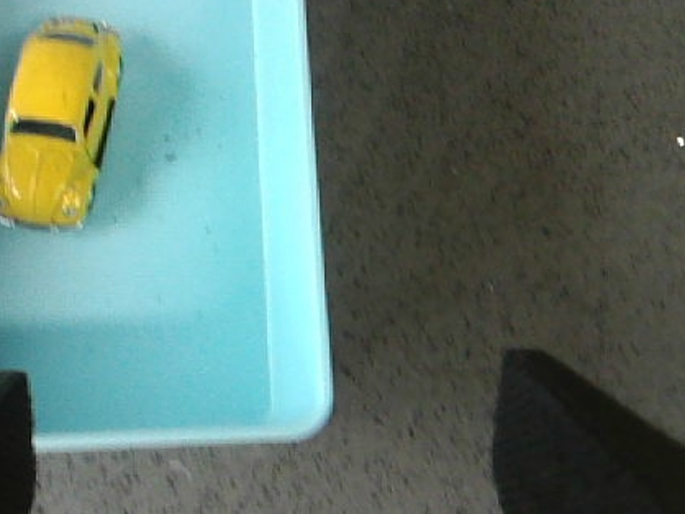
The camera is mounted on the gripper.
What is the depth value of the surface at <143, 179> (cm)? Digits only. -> 39.3
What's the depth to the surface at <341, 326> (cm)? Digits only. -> 39.1
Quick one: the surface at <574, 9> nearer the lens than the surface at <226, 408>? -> no
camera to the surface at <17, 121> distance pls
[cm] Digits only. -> 34.9
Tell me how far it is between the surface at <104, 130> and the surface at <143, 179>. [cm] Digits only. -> 3.1
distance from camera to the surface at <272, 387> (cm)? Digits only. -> 37.4
